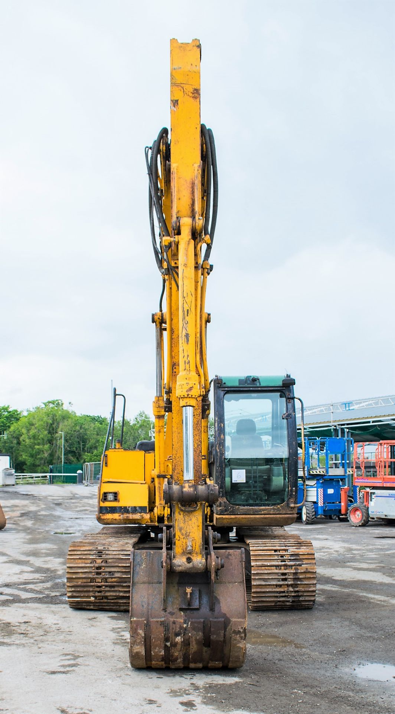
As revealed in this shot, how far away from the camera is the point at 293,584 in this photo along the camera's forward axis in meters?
8.03

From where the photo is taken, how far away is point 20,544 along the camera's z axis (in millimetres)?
15047

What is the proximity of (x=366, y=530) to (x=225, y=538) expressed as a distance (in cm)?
1071

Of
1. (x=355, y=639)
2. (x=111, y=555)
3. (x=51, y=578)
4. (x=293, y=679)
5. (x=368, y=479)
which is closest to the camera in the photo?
(x=293, y=679)

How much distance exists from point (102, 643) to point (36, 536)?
1084 centimetres

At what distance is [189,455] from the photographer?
542 centimetres

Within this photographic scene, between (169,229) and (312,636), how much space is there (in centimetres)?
457

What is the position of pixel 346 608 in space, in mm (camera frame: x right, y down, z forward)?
(1808, 3044, 8359)

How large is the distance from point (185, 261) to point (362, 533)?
14.1 metres

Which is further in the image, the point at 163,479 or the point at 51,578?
the point at 51,578

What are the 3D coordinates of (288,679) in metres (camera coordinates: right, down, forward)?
(0.73, 2.60, 5.59)

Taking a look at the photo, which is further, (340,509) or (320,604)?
(340,509)

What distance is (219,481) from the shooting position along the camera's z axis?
847cm

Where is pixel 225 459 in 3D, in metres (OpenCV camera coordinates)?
(0.34, 1.26, 8.54)

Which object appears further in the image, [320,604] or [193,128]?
[320,604]

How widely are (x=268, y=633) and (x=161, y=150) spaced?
5288 millimetres

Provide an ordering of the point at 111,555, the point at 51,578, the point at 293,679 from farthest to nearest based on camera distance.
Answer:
1. the point at 51,578
2. the point at 111,555
3. the point at 293,679

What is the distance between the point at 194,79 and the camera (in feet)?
21.0

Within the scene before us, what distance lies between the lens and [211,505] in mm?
7129

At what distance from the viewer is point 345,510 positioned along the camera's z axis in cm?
2186

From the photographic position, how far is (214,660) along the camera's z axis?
18.2 ft

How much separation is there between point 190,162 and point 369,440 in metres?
36.2

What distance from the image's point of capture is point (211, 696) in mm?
5090
